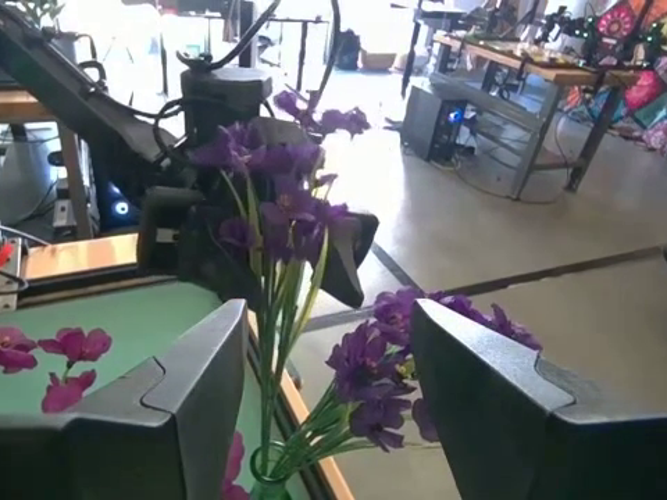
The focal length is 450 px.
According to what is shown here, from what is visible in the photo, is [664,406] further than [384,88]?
No

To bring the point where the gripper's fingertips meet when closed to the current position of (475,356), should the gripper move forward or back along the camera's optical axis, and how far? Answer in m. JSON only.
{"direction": "back", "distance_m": 0.031}

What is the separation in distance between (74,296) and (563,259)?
8.442ft

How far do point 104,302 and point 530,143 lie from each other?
2917mm

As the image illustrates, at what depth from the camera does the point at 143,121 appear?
41.9 cm

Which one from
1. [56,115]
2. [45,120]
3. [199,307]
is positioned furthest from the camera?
[45,120]

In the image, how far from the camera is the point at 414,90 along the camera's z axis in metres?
3.55

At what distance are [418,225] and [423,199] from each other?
1.152 feet

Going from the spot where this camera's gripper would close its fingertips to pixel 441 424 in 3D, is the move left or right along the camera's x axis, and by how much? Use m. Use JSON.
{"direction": "right", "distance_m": 0.019}

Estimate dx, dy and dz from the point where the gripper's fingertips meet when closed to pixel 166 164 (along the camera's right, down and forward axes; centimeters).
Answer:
(-15.0, -9.3, 27.8)

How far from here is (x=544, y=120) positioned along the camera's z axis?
9.401 feet

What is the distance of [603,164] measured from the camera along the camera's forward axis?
3.94m

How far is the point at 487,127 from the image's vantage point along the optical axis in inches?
136.47

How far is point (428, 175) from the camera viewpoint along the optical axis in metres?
3.33

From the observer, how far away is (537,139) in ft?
9.58

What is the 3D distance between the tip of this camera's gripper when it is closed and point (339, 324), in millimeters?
1831

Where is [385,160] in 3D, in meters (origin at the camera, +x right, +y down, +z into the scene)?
(0.387, -0.679, 3.455)

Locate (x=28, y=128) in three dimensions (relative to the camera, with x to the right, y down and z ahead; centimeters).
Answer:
(-178.6, -71.2, 248.8)

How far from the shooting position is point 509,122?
3149 millimetres

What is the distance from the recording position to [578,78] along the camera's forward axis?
2819 millimetres

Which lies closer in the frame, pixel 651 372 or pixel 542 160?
pixel 651 372

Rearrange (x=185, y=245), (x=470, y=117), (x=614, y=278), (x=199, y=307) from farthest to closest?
(x=470, y=117), (x=614, y=278), (x=199, y=307), (x=185, y=245)

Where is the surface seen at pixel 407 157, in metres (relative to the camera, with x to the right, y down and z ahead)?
(0.570, -0.718, 3.557)

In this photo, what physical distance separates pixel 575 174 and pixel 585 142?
9.76 inches

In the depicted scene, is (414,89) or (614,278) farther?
(414,89)

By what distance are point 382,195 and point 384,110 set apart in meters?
1.56

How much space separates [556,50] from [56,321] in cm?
356.5
